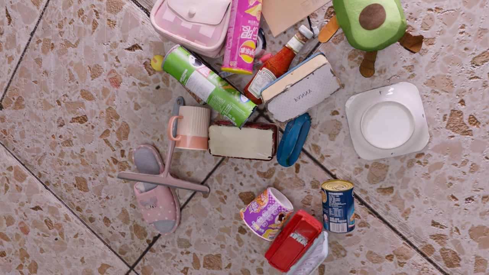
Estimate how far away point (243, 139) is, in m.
0.831
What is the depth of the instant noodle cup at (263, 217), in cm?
87.9
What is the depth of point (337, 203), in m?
0.799
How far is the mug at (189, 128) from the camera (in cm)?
87.7
